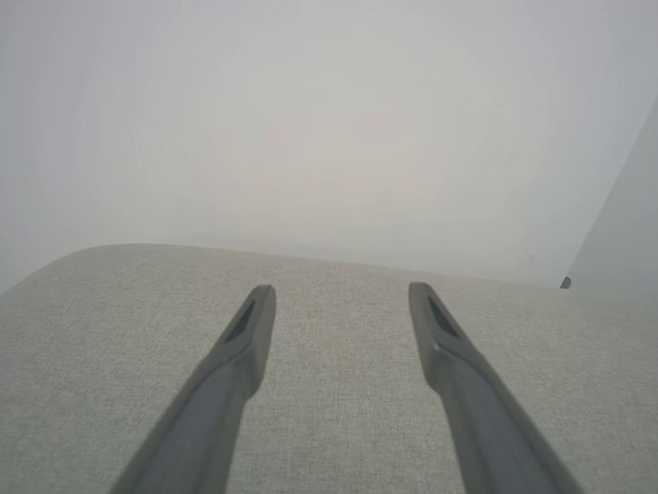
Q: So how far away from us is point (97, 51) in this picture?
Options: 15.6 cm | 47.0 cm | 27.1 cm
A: 47.0 cm
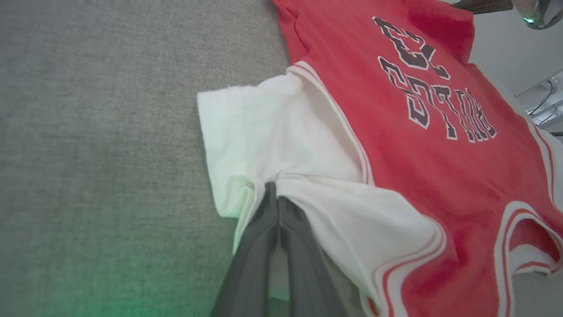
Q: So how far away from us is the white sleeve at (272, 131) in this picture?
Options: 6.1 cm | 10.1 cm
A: 10.1 cm
